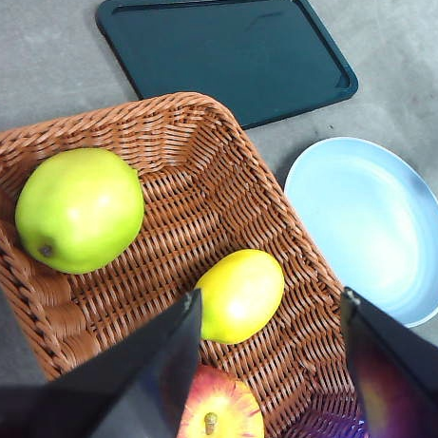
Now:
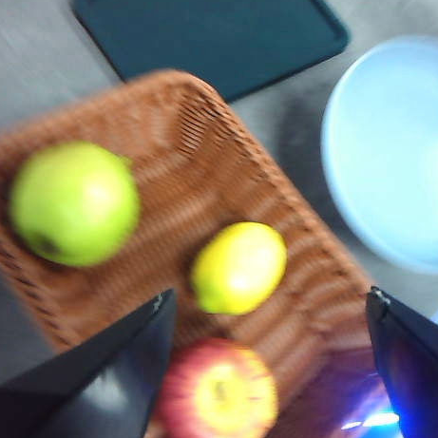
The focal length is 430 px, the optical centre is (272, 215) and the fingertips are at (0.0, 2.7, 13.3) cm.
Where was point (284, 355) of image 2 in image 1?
[272, 393]
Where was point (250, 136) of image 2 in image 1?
[263, 164]
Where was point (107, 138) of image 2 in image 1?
[119, 148]
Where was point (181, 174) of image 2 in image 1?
[187, 193]
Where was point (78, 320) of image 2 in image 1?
[63, 330]
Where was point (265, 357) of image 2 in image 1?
[255, 393]
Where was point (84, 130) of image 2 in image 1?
[98, 137]
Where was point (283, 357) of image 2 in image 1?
[270, 394]
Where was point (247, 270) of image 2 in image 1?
[248, 297]
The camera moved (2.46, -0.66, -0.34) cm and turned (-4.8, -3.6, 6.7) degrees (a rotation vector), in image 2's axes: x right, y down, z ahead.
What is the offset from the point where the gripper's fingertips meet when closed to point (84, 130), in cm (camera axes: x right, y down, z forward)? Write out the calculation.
Same point in image 1: (98, 137)
Lens distortion: small
Without the rotation = (98, 137) rotated by (4.8, 3.6, -6.7) degrees = (116, 121)
Parallax in x = 116 - 84 = 32 px
Pixels from centre = 116 - 272 = -156 px
Depth = (focal length · move right - pixels from centre · move ahead) / parallax = (430 · 2.46 - (-156) · (-0.34)) / 32 = (1057.8 - 53.04) / 32 = 1004.76 / 32 = 31.4 cm
Right of the camera = (x - centre x) · depth / focal length = (84 - 272) · 31.4 / 430 = -13.7 cm
Down from the camera = (y - centre y) · depth / focal length = (130 - 215) · 31.4 / 430 = -6.2 cm
Offset = (right, down, depth) - fingertips = (-13.7, -6.2, 31.4) - (0.0, 2.7, 13.3) = (-13.7, -8.9, 18.1) cm
Would closing now pinch that exact spot? no
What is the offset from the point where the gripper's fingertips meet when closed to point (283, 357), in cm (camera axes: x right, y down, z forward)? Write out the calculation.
Same point in image 1: (270, 394)
Lens distortion: small
Without the rotation = (270, 394) rotated by (4.8, 3.6, -6.7) degrees = (315, 351)
Parallax in x = 315 - 283 = 32 px
Pixels from centre = 315 - 272 = 43 px
Depth = (focal length · move right - pixels from centre · move ahead) / parallax = (430 · 2.46 - 43 · (-0.34)) / 32 = (1057.8 - (-14.62)) / 32 = 1072.42 / 32 = 33.5 cm
Right of the camera = (x - centre x) · depth / focal length = (283 - 272) · 33.5 / 430 = 0.9 cm
Down from the camera = (y - centre y) · depth / focal length = (357 - 215) · 33.5 / 430 = 11.1 cm
Offset = (right, down, depth) - fingertips = (0.9, 11.1, 33.5) - (0.0, 2.7, 13.3) = (0.9, 8.4, 20.2) cm
Would closing now pinch that exact spot? no
